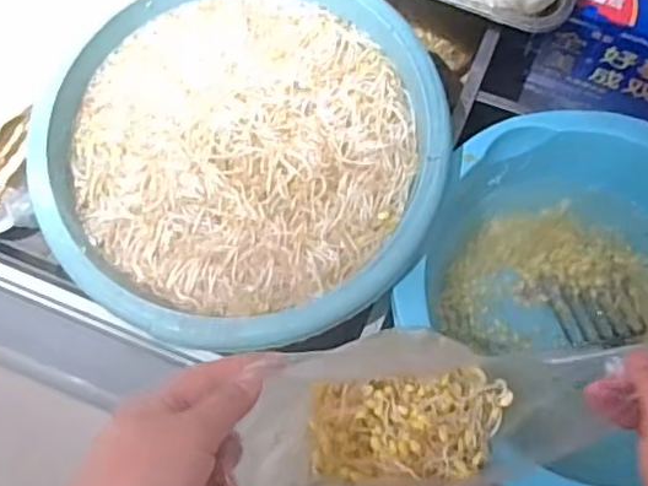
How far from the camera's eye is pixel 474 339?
76.9 centimetres

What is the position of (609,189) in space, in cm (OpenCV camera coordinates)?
(32.0, -6.0, 76.4)

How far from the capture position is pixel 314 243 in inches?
25.97

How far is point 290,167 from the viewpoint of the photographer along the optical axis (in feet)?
2.223

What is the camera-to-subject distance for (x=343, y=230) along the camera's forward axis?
662 millimetres

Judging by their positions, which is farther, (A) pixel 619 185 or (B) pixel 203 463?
(A) pixel 619 185

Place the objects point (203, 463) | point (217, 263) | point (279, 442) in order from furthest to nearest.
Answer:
point (217, 263) > point (279, 442) > point (203, 463)

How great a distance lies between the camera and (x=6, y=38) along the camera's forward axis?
843 mm

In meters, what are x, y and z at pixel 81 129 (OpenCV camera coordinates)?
(-0.230, -0.111, 0.703)

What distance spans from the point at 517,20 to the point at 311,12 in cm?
21.4

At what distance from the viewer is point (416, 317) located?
2.026ft

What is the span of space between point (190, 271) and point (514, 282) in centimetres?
36.0

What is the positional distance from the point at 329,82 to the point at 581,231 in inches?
13.04

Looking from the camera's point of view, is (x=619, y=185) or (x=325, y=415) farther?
(x=619, y=185)

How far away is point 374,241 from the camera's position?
2.154 feet

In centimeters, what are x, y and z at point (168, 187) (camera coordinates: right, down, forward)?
(-14.4, -5.4, 68.3)

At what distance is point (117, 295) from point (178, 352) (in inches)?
2.83

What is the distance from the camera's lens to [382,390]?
1.838ft

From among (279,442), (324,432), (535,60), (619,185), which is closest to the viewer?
(279,442)

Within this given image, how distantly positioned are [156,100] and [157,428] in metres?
0.420

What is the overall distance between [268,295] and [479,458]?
9.06 inches

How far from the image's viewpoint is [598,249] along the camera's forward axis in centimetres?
78.2

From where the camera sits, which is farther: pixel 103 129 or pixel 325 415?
pixel 103 129
